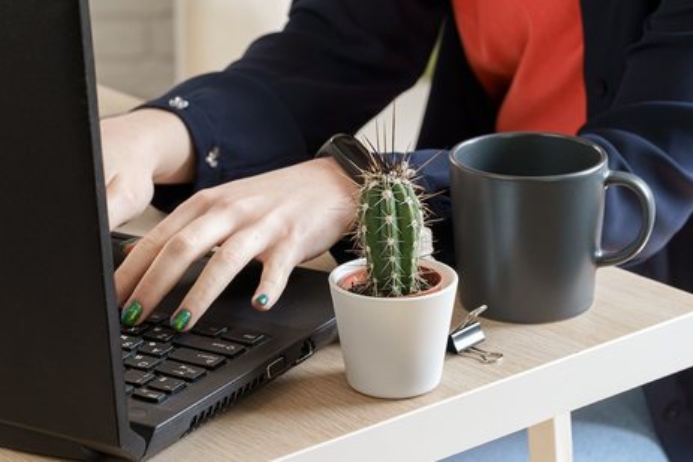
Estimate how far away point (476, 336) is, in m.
0.990
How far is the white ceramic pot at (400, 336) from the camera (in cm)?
93.3
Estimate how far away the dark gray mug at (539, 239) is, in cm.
101.8
